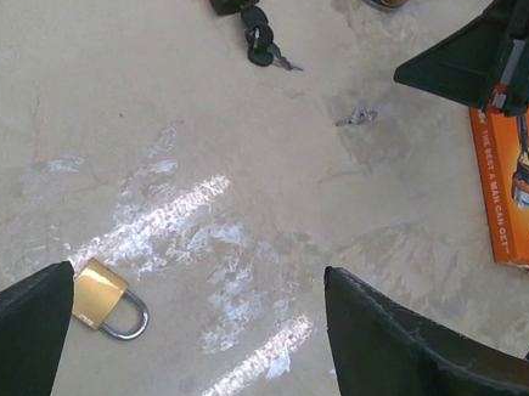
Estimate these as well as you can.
Q1. If a person described the brass padlock as being to the left of the key at (273, 49) here, did they get it right?
A1. yes

Q2. If the brass padlock is pushed straight away from the key at (273, 49), which way does the brass padlock slide in the image, left or right?
A2. left

